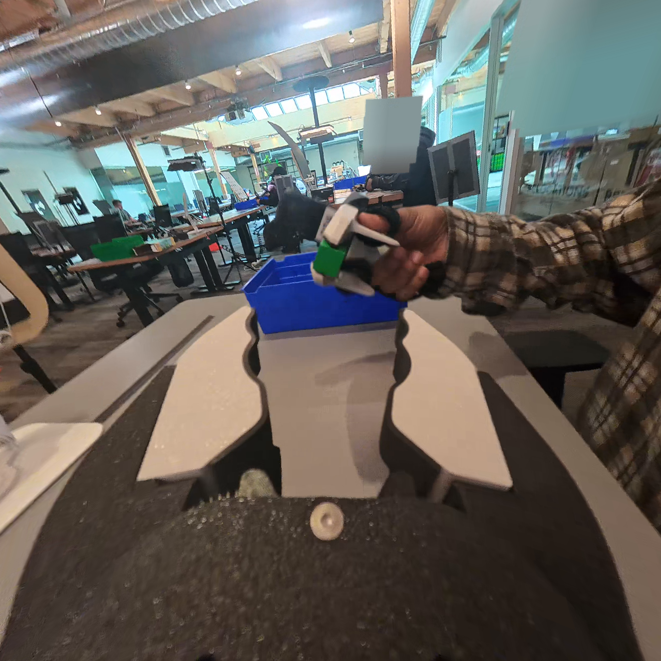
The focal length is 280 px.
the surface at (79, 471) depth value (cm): 6.0
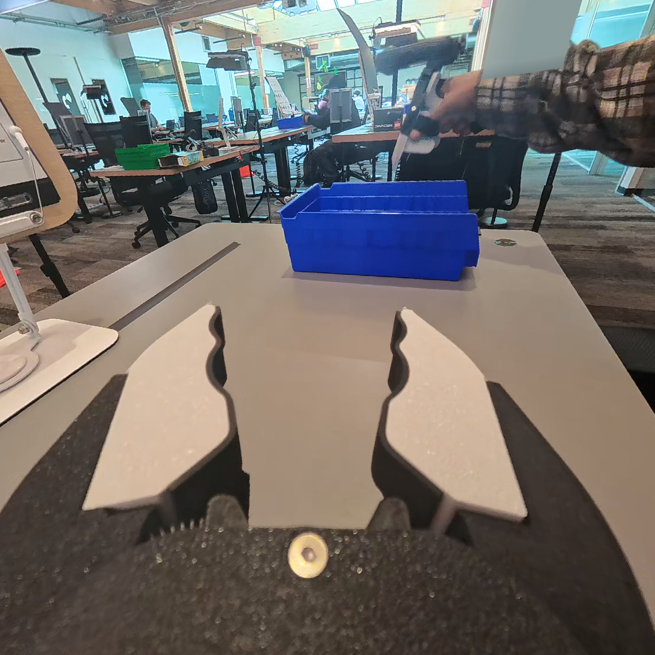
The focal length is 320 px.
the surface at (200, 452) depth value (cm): 6.7
